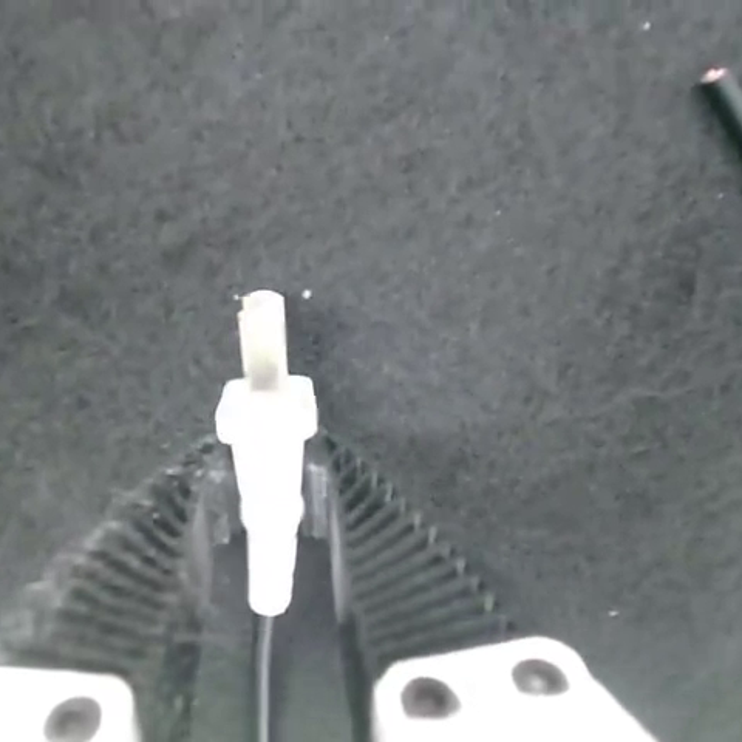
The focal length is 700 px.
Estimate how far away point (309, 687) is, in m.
0.14
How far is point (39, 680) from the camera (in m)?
0.07
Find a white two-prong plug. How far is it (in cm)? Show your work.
Location: (266, 404)
Endpoints: (266, 291), (266, 616)
Size in the image = 616 - 291 = 325 px
True size ≈ 5.6 cm
Distance from the camera = focal length · true size / size in the image = 700 · 5.6 / 325 = 12.1 cm
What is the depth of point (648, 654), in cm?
14.3
